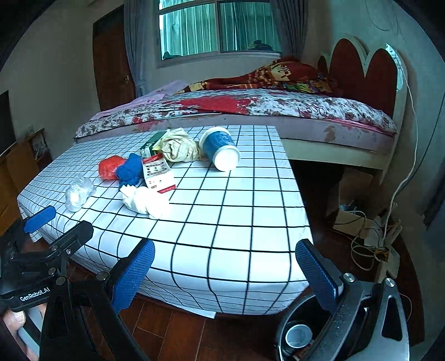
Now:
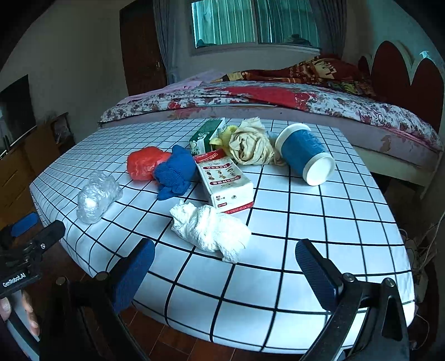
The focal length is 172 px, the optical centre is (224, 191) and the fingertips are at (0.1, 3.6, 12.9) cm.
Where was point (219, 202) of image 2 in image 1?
[151, 185]
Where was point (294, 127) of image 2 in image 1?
[212, 130]
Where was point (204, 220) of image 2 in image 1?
[138, 194]
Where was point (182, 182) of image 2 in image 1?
[133, 177]
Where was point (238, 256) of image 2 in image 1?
[159, 215]
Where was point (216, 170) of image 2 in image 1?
[154, 166]
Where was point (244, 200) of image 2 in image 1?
[167, 183]
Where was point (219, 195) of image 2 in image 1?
[150, 180]
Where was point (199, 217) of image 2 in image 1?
[136, 193]
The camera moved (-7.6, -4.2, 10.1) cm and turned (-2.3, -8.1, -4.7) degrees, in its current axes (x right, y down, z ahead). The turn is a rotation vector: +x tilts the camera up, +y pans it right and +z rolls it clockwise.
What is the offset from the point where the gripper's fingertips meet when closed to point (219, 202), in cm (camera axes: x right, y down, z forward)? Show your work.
In image 1: (151, 185)
Lens distortion: too large to triangulate
Depth by eye ~ 18.2 cm
Right of the camera = (x - centre x) * depth / focal length = (219 - 224) * 18.2 / 172 = -0.5 cm
Down from the camera = (y - centre y) * depth / focal length = (202 - 191) * 18.2 / 172 = 1.2 cm
Offset = (right, down, depth) - fingertips = (-0.5, 1.2, 18.2) - (0.1, 3.6, 12.9) = (-0.6, -2.4, 5.3) cm
If I closed now, would that point be between the fingertips? no
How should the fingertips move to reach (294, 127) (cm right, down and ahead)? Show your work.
In image 1: (212, 130)
Lens distortion: too large to triangulate
Depth by eye ~ 23.5 cm
Right of the camera ~ 10.9 cm
Down from the camera ~ -9.9 cm
Offset = (right, down, depth) - fingertips = (10.9, -9.9, 23.5) - (0.1, 3.6, 12.9) = (10.8, -13.5, 10.6) cm
If I closed now, would that point be between the fingertips? no
